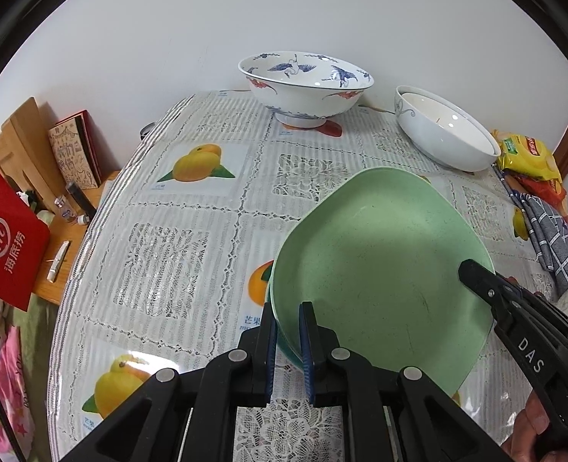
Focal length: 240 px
Next, the distance between the point at <451, 329> and the point at <186, 311>. (in centimeters) Return JSON.
Answer: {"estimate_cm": 19.2}
What's the depth to the point at <353, 136>? (in centimeters) Return JSON.
Answer: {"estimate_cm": 29.5}
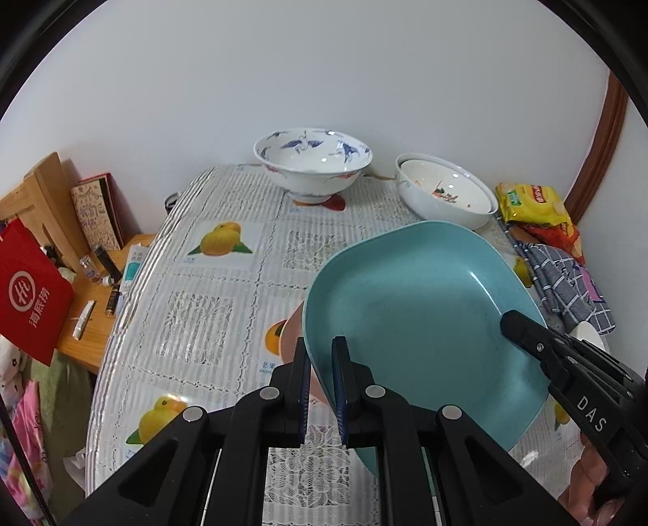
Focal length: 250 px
Next, the distance between the point at <433, 393> and the point at <423, 249>. (in centimeters) Return JSON.
Answer: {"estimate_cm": 9.3}
What's the depth to the point at <423, 365>? (in centimeters) Return JSON.
Answer: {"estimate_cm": 13.0}
